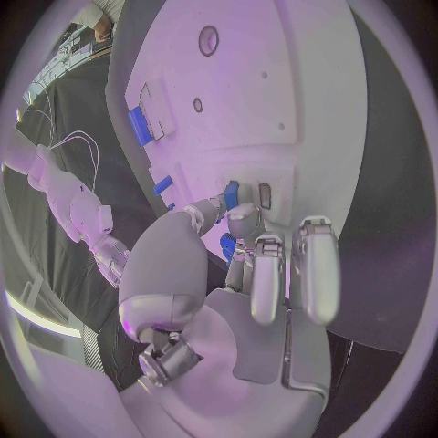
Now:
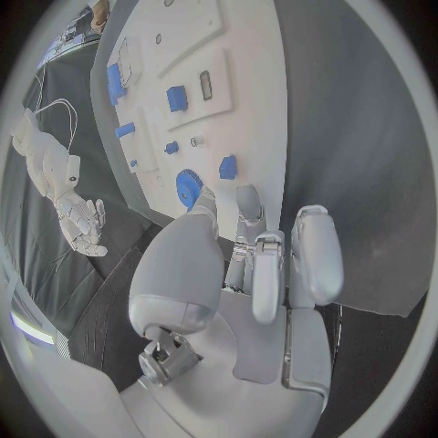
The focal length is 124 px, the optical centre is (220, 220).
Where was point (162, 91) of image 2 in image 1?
[207, 166]
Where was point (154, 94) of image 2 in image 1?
[195, 162]
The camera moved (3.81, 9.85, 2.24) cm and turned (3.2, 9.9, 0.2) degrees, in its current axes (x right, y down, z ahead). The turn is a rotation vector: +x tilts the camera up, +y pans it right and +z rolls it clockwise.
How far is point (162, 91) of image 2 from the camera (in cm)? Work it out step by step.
In image 1: (207, 166)
Lens distortion: too large to triangulate
Depth: about 12.6 cm
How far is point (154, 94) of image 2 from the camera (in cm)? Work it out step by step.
In image 1: (195, 162)
Lens distortion: too large to triangulate
Depth: about 13.5 cm
